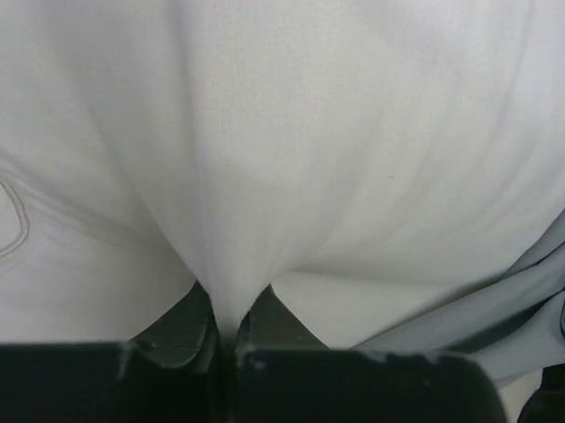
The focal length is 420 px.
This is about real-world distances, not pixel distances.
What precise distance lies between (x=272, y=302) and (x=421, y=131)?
11.7 centimetres

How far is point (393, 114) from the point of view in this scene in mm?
179

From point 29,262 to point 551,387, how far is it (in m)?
0.567

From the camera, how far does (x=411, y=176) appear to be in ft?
0.601

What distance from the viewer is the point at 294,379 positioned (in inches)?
1.25

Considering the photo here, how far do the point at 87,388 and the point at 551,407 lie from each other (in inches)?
23.79

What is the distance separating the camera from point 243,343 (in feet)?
0.255

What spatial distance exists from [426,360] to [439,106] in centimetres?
17.3

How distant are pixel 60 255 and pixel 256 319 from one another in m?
0.168

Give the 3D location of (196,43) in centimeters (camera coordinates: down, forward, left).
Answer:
(-5.8, 14.5, 3.0)

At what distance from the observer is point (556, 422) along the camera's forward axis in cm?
49.0

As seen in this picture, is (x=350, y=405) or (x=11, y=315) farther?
(x=11, y=315)

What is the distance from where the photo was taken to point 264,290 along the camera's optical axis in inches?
4.34

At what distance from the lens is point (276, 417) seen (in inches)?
1.18

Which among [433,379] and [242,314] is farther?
[242,314]

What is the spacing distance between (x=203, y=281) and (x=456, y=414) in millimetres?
99

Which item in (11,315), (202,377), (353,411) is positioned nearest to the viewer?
(353,411)

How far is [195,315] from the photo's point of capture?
9.1 cm

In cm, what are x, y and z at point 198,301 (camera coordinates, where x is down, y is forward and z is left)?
(2.2, 10.0, 2.0)

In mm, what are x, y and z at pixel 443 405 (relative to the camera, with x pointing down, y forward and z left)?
(14, 31, -12)

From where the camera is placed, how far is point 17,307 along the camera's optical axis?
8.69 inches

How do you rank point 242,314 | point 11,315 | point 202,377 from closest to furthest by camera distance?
point 202,377 < point 242,314 < point 11,315

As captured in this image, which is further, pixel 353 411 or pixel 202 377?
pixel 202 377
